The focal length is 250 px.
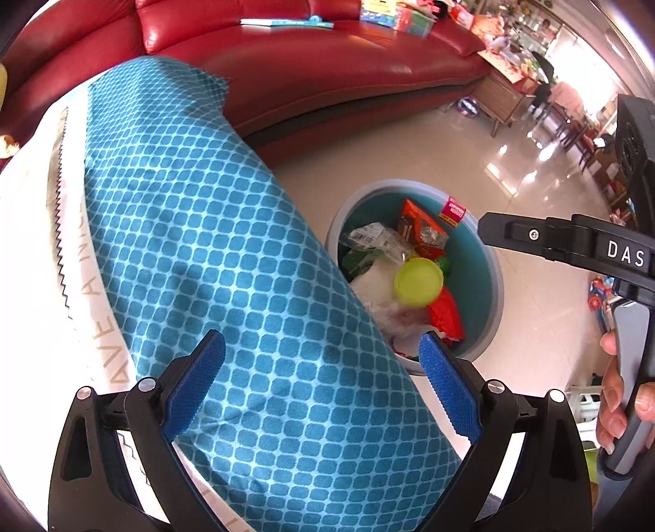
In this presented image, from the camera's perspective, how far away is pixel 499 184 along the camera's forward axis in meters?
1.04

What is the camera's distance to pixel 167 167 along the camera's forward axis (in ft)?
0.54

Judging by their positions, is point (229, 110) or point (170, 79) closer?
point (170, 79)

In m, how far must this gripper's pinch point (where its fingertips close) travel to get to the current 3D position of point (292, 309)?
0.02

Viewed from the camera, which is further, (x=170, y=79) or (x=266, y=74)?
(x=266, y=74)

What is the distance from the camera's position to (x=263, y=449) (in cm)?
11.1

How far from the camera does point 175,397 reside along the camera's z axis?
6.3 centimetres

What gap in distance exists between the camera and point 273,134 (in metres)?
0.54

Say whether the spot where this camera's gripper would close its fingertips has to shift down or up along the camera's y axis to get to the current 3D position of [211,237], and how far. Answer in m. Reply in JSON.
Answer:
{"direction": "up", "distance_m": 0.054}

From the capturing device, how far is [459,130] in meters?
1.18

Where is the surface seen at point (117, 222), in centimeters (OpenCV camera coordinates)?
(-15.5, -3.3, 14.5)

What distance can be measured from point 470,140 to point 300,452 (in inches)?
63.76

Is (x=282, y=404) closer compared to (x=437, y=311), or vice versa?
(x=282, y=404)

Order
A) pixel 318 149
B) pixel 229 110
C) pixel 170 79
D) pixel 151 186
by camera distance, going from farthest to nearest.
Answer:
pixel 318 149
pixel 229 110
pixel 170 79
pixel 151 186

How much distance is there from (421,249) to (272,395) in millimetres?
264

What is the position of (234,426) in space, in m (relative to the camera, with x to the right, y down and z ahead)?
(-0.047, 0.089, 0.114)

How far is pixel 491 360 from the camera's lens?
2.135ft

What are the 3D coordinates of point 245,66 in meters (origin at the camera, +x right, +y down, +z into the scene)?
(-0.157, -0.422, 0.393)

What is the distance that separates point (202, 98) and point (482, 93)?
1771 mm

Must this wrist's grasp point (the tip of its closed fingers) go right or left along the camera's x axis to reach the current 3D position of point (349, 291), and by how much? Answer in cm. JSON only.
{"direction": "right", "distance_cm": 2.1}

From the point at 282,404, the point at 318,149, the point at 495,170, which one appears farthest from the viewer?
the point at 495,170

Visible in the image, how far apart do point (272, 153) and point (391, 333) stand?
546 mm

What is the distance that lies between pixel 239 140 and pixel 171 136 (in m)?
0.06

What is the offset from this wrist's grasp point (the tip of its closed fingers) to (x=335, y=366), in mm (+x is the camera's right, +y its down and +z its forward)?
(9, 21, 0)

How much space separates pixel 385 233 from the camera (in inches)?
11.08

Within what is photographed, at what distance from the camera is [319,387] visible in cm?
12.6

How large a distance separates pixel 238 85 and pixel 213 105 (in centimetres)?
24.5
